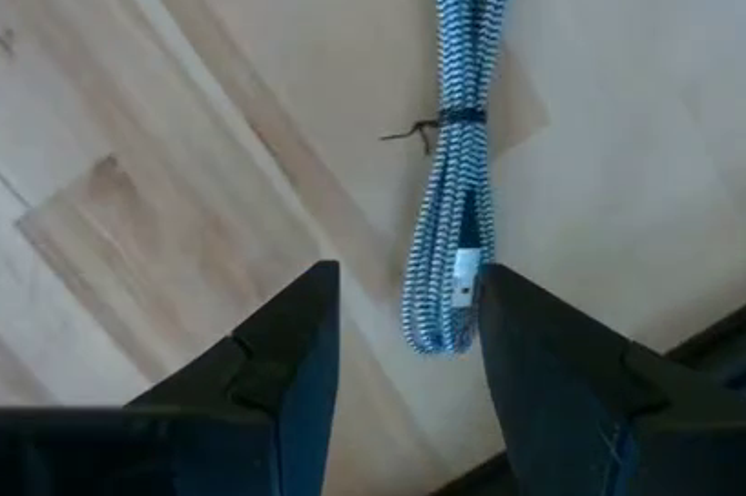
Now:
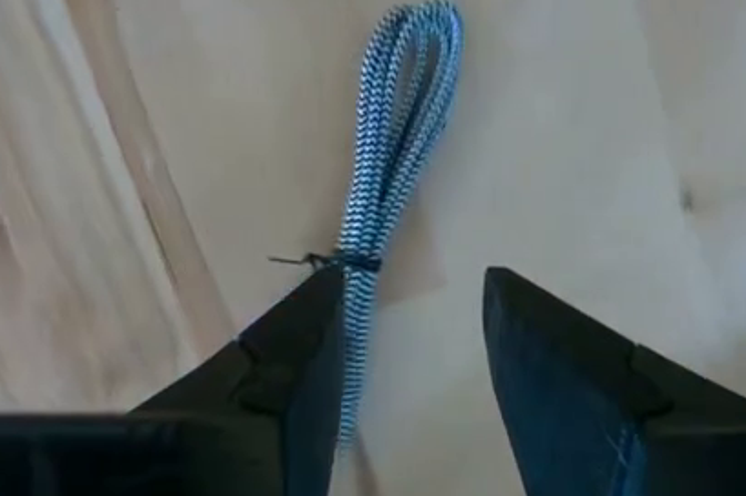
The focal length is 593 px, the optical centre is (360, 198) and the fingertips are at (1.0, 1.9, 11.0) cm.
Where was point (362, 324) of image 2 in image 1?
[483, 176]
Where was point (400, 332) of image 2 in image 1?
[520, 176]
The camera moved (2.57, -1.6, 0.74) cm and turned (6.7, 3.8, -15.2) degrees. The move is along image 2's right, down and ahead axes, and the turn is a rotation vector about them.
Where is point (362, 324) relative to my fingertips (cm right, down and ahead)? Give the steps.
In image 1: (483, 176)
Lens distortion: small
Corrected for the turn = (483, 176) rotated by (-6.7, -3.8, 15.2) degrees = (436, 272)
Shift in x = 436 - 362 = 74 px
Pixels from centre = 436 - 360 = 76 px
Depth = (focal length * move right - pixels from centre * move ahead) / shift = (593 * 2.57 - 76 * 0.74) / 74 = (1524.01 - 56.24) / 74 = 1467.77 / 74 = 19.8 cm
Right of the camera = (x - centre x) * depth / focal length = (362 - 360) * 19.8 / 593 = 0.1 cm
Down from the camera = (y - centre y) * depth / focal length = (324 - 198) * 19.8 / 593 = 4.2 cm
From the fingertips = (right, down, depth) - fingertips = (0.1, 4.2, 19.8) - (1.0, 1.9, 11.0) = (-0.9, 2.3, 8.8) cm
Between the fingers? no
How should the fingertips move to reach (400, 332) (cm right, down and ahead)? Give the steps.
In image 1: (520, 176)
Lens distortion: small
Corrected for the turn = (520, 176) rotated by (-6.7, -3.8, 15.2) degrees = (471, 282)
Shift in x = 471 - 400 = 71 px
Pixels from centre = 471 - 360 = 111 px
Depth = (focal length * move right - pixels from centre * move ahead) / shift = (593 * 2.57 - 111 * 0.74) / 71 = (1524.01 - 82.14) / 71 = 1441.87 / 71 = 20.3 cm
Right of the camera = (x - centre x) * depth / focal length = (400 - 360) * 20.3 / 593 = 1.4 cm
Down from the camera = (y - centre y) * depth / focal length = (332 - 198) * 20.3 / 593 = 4.6 cm
From the fingertips = (right, down, depth) - fingertips = (1.4, 4.6, 20.3) - (1.0, 1.9, 11.0) = (0.4, 2.7, 9.3) cm
Between the fingers? no
